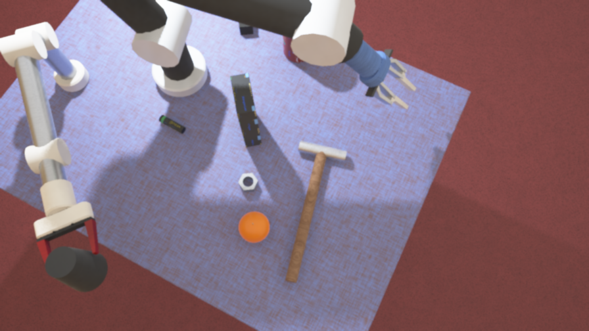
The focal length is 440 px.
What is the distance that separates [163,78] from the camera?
107.0cm

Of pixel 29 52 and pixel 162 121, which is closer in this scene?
pixel 29 52

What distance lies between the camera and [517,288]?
1646mm

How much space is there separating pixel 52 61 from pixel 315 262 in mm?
734

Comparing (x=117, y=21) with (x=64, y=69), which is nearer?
(x=64, y=69)

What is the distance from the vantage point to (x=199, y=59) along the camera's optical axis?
1087mm

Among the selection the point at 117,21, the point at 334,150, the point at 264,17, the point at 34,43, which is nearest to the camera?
the point at 264,17

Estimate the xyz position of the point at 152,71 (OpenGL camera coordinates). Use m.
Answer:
(-0.346, 0.228, -1.080)

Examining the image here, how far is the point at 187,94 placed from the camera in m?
1.083

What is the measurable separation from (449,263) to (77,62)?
140.5cm

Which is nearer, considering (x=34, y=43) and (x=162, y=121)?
(x=34, y=43)

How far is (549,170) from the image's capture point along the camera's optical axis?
179.4cm

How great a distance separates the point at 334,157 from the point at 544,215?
1155 millimetres

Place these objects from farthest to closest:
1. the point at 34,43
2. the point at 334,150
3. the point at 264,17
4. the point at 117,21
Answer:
the point at 117,21
the point at 334,150
the point at 34,43
the point at 264,17

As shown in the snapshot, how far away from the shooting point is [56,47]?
0.951 meters

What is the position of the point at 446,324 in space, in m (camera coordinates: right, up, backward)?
(0.548, -0.574, -1.605)

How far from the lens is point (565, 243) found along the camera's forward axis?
1.701m

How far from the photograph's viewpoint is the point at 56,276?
729 mm

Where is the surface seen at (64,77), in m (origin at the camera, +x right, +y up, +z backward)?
(-0.547, 0.210, -1.055)

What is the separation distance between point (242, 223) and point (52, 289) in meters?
1.101

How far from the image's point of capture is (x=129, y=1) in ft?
2.715

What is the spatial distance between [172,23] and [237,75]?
0.567ft

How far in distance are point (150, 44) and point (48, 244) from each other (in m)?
0.429
